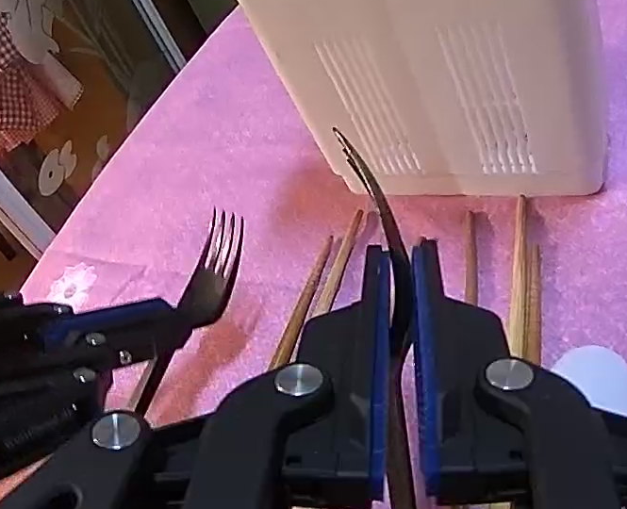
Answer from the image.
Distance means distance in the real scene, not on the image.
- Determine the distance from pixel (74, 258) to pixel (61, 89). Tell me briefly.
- Around 74.1 centimeters.
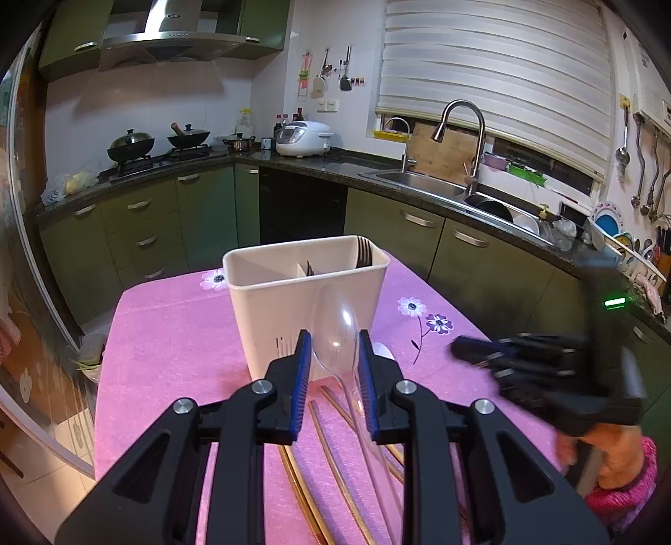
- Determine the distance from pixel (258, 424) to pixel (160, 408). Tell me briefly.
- Around 26.5 centimeters.
